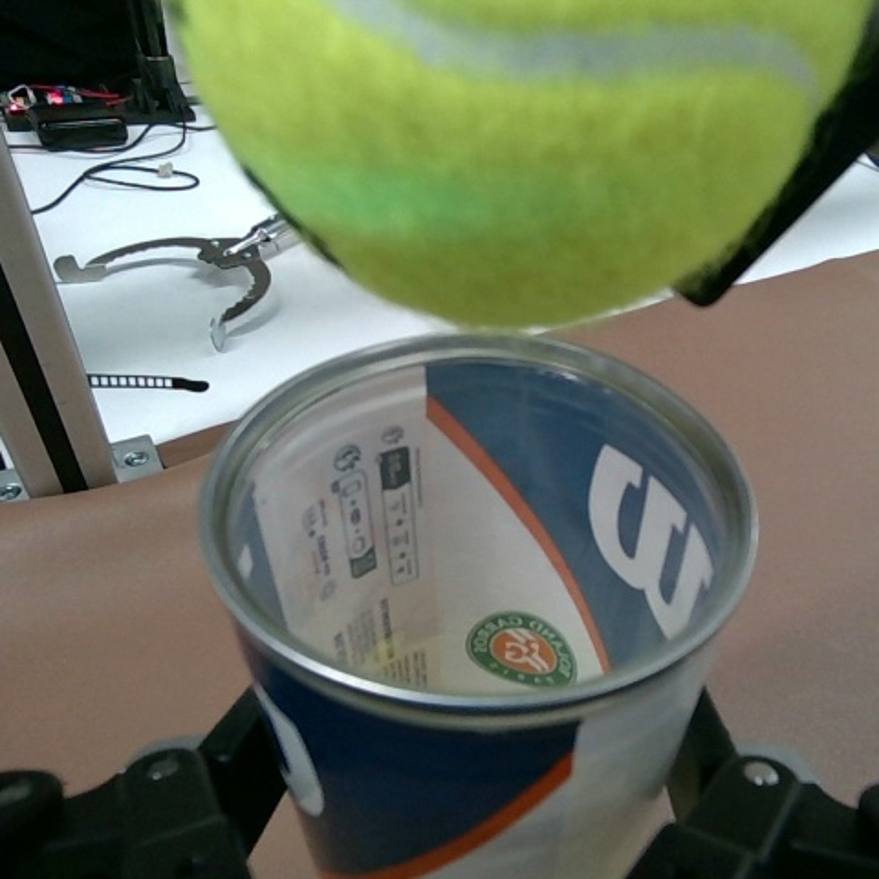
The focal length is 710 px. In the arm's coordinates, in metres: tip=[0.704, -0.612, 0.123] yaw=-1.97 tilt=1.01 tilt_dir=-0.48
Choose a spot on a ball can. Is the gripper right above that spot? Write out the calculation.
Ball can: pixel (488, 605)
Going straight down, the gripper lands at: (483, 715)
Gap right in the image ≈ -0.001 m
Gap up in the image ≈ 0.020 m
Image right, in the arm's axes = (cos(yaw), sin(yaw)) = (cos(-1.97), sin(-1.97)) = (-0.389, -0.921)
Image up, in the arm's axes = (-sin(yaw), cos(yaw)) = (0.921, -0.389)
Move = gap right * image right + gap up * image up = -0.001 * (-0.389, -0.921) + 0.020 * (0.921, -0.389) = (0.019, -0.007) m
Target = tip + move = (0.704, -0.612) + (0.019, -0.007) = (0.723, -0.619) m
Length of the move = sqrt(0.019^2 + (-0.007)^2) = 0.02025 m
Lined up (within 0.02 m)? 0.02025 >= 0.02, so no
